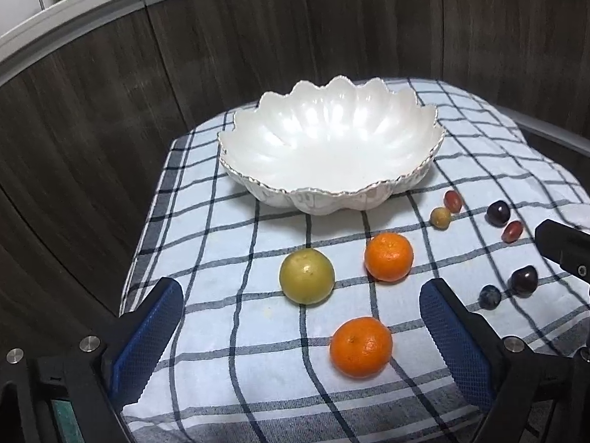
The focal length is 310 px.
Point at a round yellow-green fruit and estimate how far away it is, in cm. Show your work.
Position in the image: (307, 276)
Edge pixels: (298, 250), (316, 304)
Apparent span = √((316 − 298)² + (304 − 250)²) = 57 px
True span ≈ 4.9 cm
Depth = focal length × true span ÷ apparent span = 310 × 4.9 ÷ 57 = 26.6 cm
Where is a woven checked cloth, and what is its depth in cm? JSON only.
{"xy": [254, 355], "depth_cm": 23.0}
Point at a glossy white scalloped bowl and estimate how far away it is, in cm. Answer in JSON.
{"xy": [329, 146], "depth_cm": 44.0}
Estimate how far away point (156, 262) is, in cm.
32.4
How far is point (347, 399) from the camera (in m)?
0.187
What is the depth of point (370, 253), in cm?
25.9
